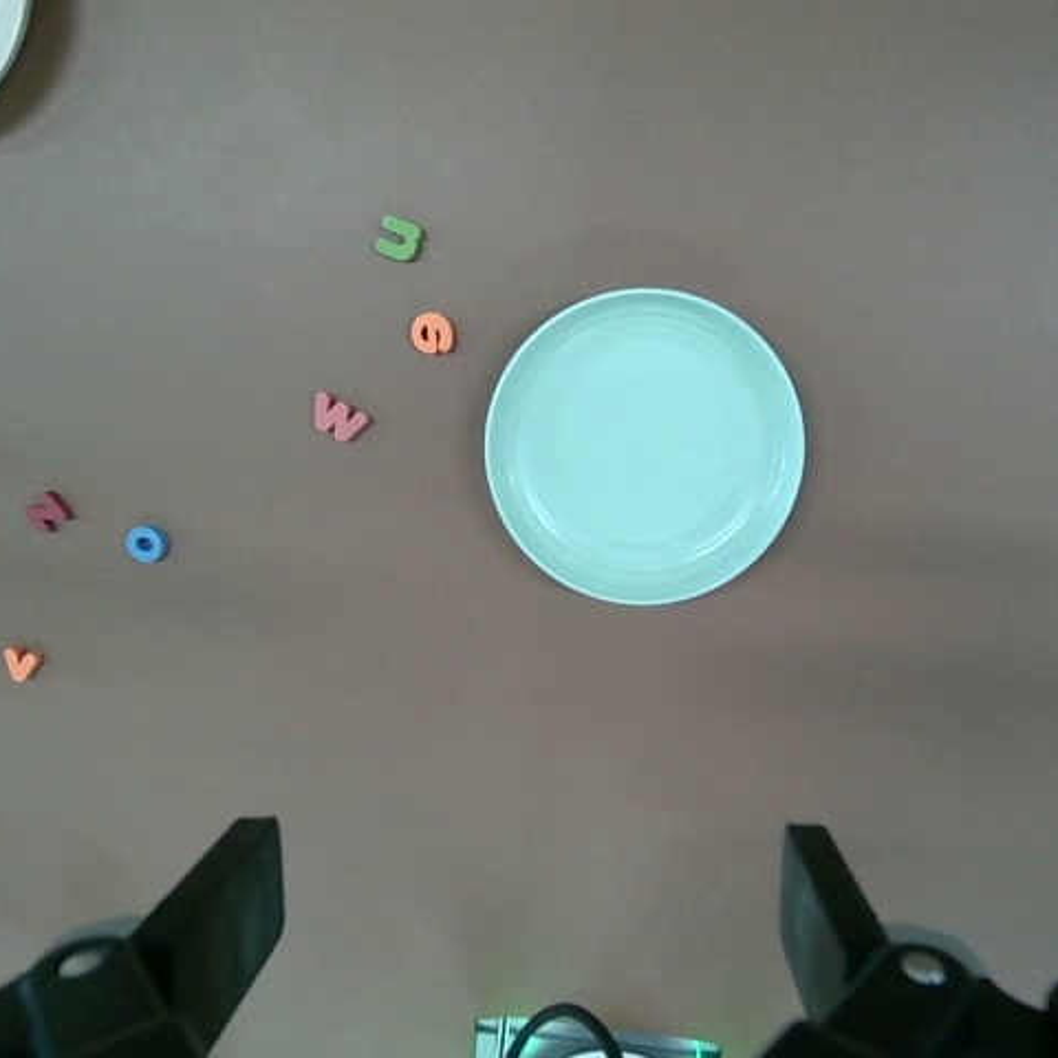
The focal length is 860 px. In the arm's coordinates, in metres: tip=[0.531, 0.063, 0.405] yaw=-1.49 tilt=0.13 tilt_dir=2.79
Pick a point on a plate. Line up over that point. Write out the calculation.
Plate: at (646, 435)
Where the gripper would land: (606, 482)
Gap right in the image ≈ 0.027 m
Gap up in the image ≈ 0.031 m
Image right, in the arm's axes = (cos(yaw), sin(yaw)) = (cos(-1.49), sin(-1.49)) = (0.081, -0.997)
Image up, in the arm's axes = (-sin(yaw), cos(yaw)) = (0.997, 0.081)
Move = gap right * image right + gap up * image up = 0.027 * (0.081, -0.997) + 0.031 * (0.997, 0.081) = (0.033, -0.024) m
Target = tip + move = (0.531, 0.063) + (0.033, -0.024) = (0.564, 0.039) m
Length of the move = sqrt(0.033^2 + (-0.024)^2) = 0.041 m
Already lined up (within 0.02 m)? 0.041 >= 0.02, so no
